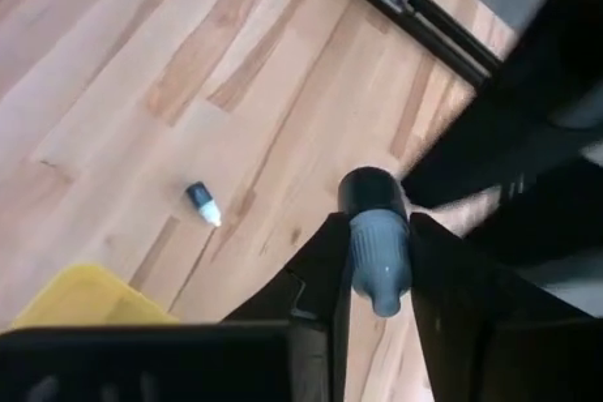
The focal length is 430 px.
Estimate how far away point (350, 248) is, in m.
0.09
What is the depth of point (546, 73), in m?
0.10
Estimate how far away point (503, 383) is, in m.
0.06
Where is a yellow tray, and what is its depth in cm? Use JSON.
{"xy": [85, 298], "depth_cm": 36.8}
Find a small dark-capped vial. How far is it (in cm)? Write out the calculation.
Pixel: (199, 195)
Opposite edges: (192, 184), (219, 225)
Size in the image = sqrt((219 - 192)^2 + (225 - 184)^2) = 49 px
Real size ≈ 5.0 cm
Distance from the camera = focal length * real size / size in the image = 430 * 5.0 / 49 = 43.9 cm
